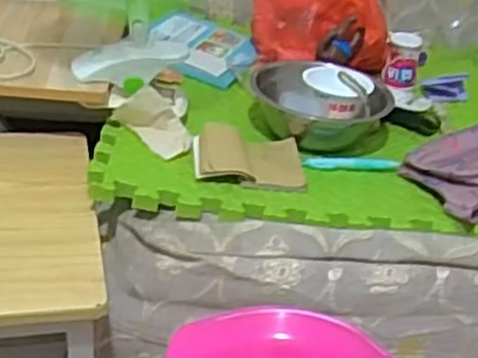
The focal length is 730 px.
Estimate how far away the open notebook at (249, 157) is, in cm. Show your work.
Endpoints: (192, 149), (301, 163)
Actual size ≈ 13.4 cm
Size in pixels = √((301 - 192)² + (163 - 149)²) = 110 px
Depth = focal length × actual size / size in pixels = 730 × 13.4 / 110 = 88.9 cm
